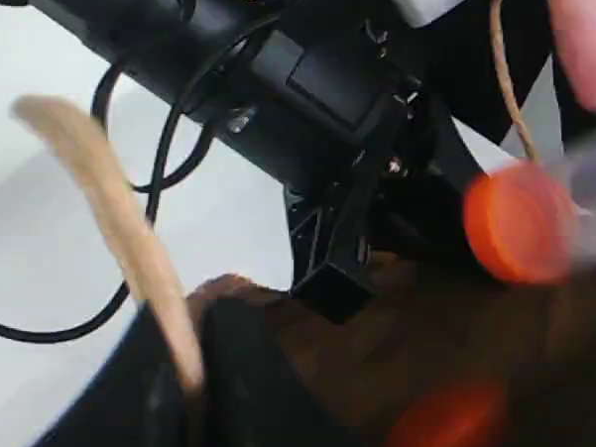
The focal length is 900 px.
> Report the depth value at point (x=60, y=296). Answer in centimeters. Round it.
about 66 centimeters
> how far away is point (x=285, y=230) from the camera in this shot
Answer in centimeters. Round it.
about 69 centimeters
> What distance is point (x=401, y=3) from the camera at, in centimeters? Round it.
about 31 centimeters
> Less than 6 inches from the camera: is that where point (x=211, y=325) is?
yes
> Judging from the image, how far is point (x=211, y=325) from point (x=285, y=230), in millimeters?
about 581 millimeters
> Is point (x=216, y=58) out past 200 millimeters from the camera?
yes
